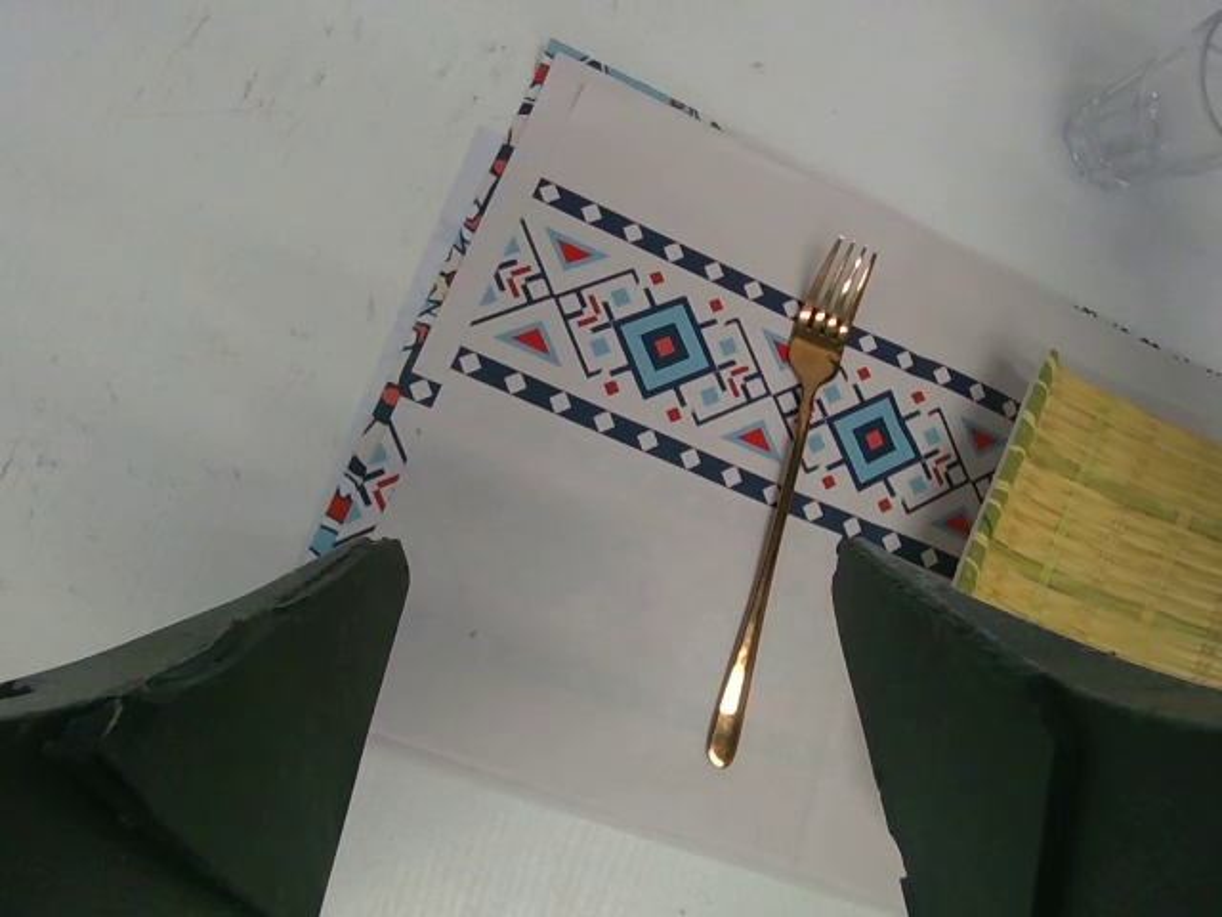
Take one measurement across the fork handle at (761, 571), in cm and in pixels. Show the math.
Physical size: about 15.1 cm
Edge pixels: (717, 764), (804, 390)
Apparent size = sqrt((804 - 717)^2 + (764 - 390)^2) = 384 px
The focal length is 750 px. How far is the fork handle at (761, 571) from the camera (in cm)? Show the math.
Distance from the camera = focal length * physical size / apparent size = 750 * 15.1 / 384 = 29.5 cm
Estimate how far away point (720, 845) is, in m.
0.275
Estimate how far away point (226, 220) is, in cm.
27.1
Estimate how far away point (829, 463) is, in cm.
30.8
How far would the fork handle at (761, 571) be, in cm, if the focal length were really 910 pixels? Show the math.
Distance from the camera = focal length * physical size / apparent size = 910 * 15.1 / 384 = 35.8 cm
